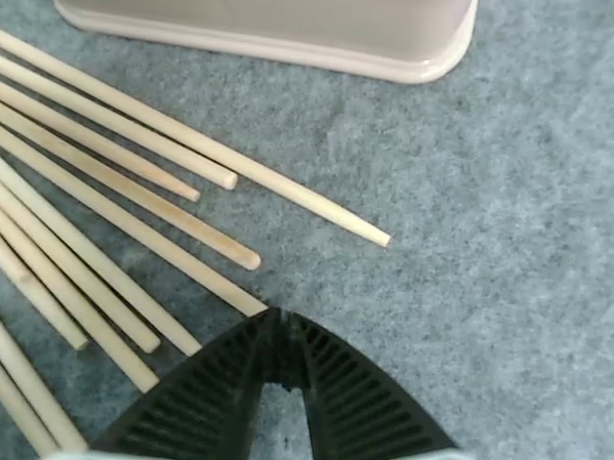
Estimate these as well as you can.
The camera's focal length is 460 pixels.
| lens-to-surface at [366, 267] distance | 13.9 centimeters |
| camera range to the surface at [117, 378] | 14.0 centimeters |
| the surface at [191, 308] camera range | 14.2 centimeters |
